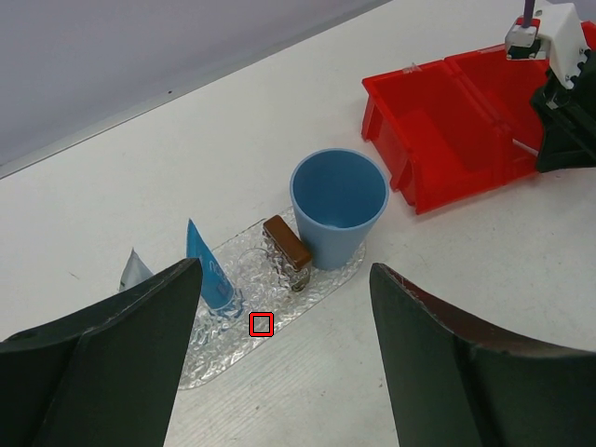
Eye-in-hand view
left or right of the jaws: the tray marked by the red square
left
